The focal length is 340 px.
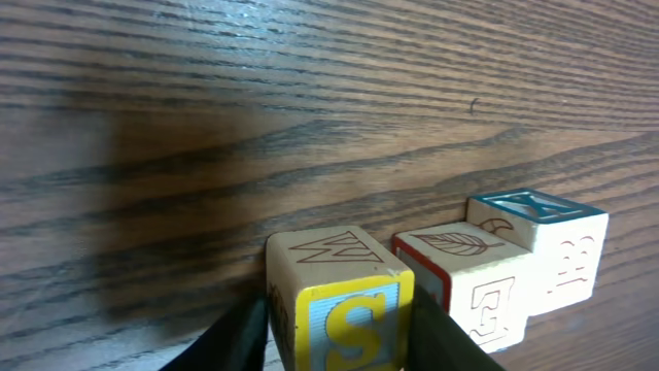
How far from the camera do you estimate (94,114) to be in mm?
73

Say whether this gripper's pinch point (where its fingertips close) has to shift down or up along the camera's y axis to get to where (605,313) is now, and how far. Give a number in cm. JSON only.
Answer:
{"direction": "down", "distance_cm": 3.4}

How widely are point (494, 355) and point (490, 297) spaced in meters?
0.079

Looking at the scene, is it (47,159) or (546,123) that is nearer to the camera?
(47,159)

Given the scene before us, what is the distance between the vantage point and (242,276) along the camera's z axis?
0.096 meters

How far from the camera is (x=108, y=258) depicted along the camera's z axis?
0.268 ft

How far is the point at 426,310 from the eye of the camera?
7.8 cm

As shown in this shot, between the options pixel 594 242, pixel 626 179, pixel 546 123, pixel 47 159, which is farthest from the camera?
pixel 626 179

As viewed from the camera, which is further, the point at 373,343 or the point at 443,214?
the point at 443,214

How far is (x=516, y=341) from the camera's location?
100 mm

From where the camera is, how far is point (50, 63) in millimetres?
69

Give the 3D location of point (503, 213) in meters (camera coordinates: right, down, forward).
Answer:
(0.055, 0.009, 0.106)

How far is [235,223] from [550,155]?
121 mm

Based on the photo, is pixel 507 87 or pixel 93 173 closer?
pixel 93 173

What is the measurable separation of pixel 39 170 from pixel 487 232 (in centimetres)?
12.3

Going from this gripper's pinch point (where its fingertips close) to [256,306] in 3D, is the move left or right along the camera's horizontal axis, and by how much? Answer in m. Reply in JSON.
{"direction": "left", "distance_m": 0.018}

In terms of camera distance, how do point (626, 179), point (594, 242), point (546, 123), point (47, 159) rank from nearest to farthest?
point (47, 159), point (594, 242), point (546, 123), point (626, 179)

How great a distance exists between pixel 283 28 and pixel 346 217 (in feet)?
0.183

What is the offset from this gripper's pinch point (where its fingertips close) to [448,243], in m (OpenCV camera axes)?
(0.037, -0.016, 0.008)

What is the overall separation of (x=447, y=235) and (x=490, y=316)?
0.087 feet

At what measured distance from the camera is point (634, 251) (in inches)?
6.72

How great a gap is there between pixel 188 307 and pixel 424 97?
92 mm

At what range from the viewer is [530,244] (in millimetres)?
97

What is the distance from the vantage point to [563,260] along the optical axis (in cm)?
10.1

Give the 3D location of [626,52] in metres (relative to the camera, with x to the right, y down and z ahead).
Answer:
(0.118, -0.053, 0.132)

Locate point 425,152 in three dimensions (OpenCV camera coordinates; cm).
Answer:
(3.1, -1.1, 10.8)

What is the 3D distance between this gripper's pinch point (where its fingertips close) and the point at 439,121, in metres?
0.066
